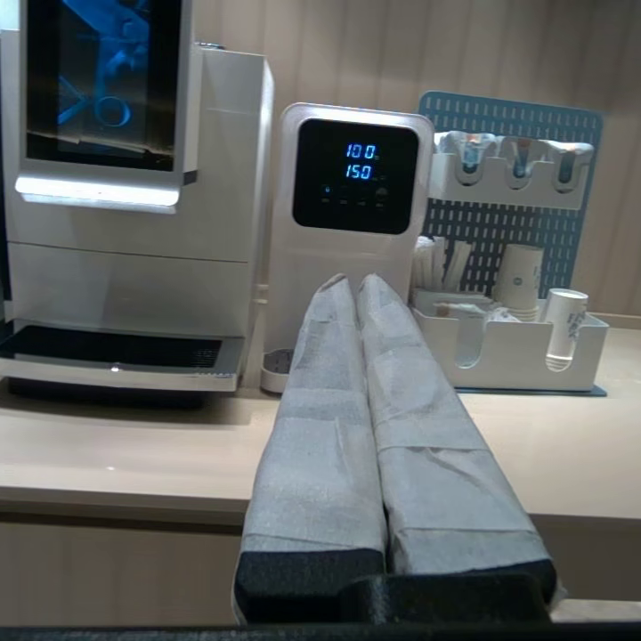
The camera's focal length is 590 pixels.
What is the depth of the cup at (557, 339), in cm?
82.6
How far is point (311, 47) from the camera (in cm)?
104.2
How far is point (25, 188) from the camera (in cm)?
56.9
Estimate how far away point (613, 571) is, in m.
0.568
